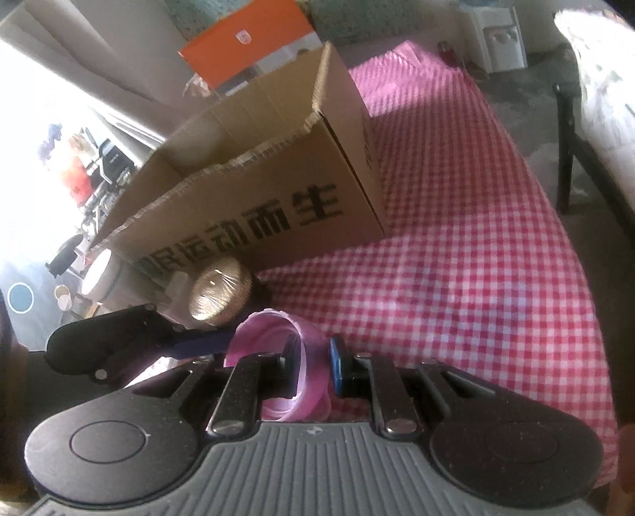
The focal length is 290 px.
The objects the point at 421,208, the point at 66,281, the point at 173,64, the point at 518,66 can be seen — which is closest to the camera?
the point at 421,208

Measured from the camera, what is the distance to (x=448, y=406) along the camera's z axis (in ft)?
0.201

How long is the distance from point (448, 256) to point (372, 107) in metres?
0.265

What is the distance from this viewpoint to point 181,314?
0.235 metres

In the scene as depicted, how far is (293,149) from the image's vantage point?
158 millimetres

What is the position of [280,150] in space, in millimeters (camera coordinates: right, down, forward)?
(-20, -68, 158)

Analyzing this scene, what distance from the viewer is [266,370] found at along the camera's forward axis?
0.092m

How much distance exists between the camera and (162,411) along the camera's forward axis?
0.057 metres

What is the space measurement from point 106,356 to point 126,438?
4.81 inches

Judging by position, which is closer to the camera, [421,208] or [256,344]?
[256,344]

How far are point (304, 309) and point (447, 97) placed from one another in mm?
286

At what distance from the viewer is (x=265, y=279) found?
0.263 metres

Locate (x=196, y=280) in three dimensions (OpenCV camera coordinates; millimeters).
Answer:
(-104, 9, 245)

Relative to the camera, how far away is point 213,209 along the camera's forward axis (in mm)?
201

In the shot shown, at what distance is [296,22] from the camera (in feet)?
2.292

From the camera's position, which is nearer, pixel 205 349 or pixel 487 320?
pixel 487 320

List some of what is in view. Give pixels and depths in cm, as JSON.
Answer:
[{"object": "box", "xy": [254, 159], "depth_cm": 16.4}]

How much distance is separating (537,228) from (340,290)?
0.151 meters
